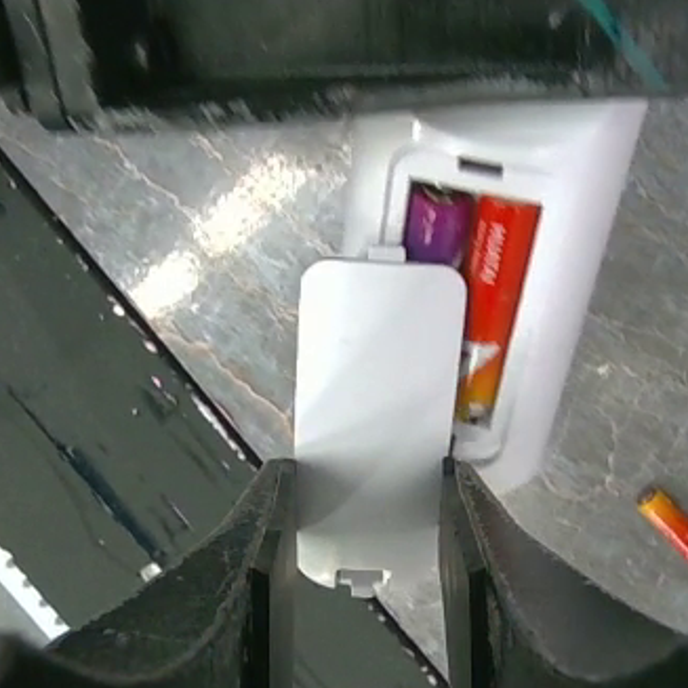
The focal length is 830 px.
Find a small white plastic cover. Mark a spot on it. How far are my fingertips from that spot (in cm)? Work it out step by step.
Where the fingertips would meet: pixel (368, 476), depth ≈ 14.9 cm
Small white plastic cover: pixel (381, 322), depth ≈ 13.7 cm
Ahead = object depth - fingertip depth = 13.7 - 14.9 = -1.2 cm
Right of the fingertips ≈ 0.2 cm
Down from the fingertips ≈ -2.7 cm
Distance = √(ahead² + right² + down²) = √((-1.2)² + 0.2² + (-2.7)²) = 3.0 cm
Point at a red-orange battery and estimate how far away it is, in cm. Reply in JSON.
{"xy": [503, 226], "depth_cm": 13.0}
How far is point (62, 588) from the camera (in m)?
0.348
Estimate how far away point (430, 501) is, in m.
0.147
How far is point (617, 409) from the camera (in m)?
0.293
